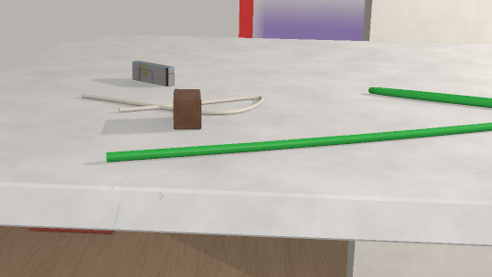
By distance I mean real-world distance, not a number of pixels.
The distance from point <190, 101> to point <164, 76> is 17.4 centimetres.
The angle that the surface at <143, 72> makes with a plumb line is 0°.
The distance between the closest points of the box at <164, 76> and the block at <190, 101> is 12.6 centimetres.
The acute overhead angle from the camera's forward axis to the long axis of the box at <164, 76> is 53°.
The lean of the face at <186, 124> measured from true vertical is 3°.
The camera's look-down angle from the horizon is 16°.
